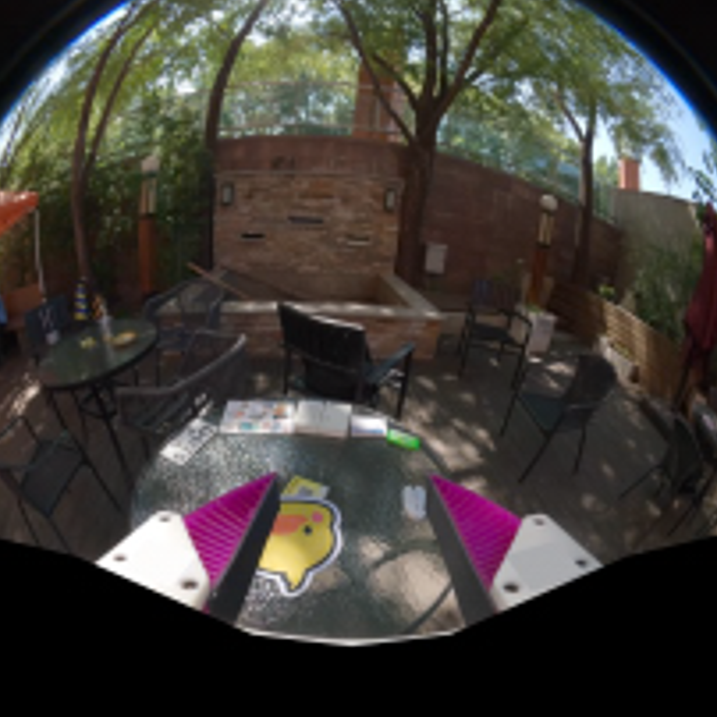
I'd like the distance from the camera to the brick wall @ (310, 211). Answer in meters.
approximately 3.906 m
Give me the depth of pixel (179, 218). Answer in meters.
approximately 3.072 m
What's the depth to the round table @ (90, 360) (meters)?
approximately 1.020 m
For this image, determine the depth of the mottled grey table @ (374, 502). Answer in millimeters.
approximately 651 mm
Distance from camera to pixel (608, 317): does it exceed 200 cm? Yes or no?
yes
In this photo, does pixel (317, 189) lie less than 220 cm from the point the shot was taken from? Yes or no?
no
